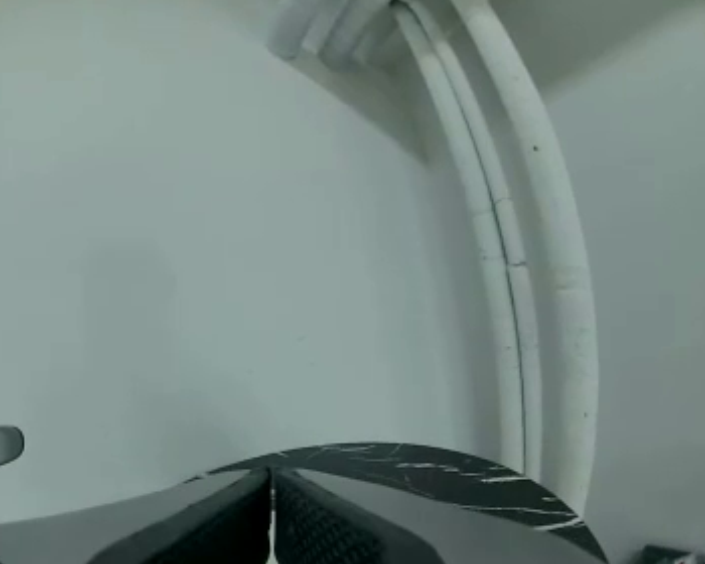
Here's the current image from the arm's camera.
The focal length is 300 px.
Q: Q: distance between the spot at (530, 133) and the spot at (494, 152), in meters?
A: 0.108 m
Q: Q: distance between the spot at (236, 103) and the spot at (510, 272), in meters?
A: 0.870 m
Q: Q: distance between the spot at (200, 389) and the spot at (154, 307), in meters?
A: 0.229 m
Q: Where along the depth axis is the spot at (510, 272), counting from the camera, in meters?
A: 0.727 m
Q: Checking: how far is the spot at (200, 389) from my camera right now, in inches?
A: 24.5 in
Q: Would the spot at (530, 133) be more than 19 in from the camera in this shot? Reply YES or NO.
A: YES
